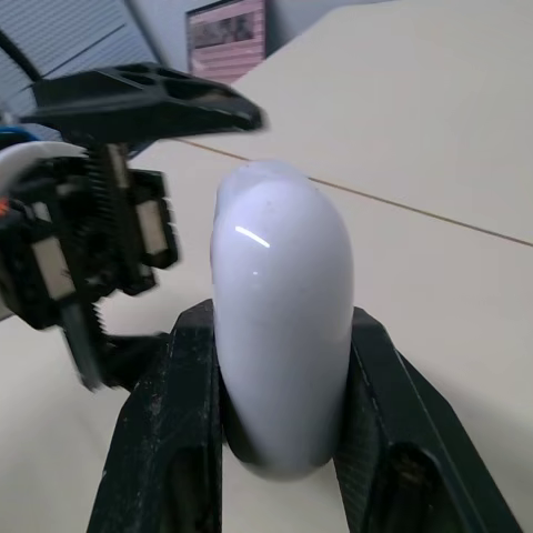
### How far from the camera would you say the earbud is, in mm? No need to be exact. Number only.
60

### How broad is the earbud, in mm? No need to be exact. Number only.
20

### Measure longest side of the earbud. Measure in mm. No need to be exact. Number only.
50

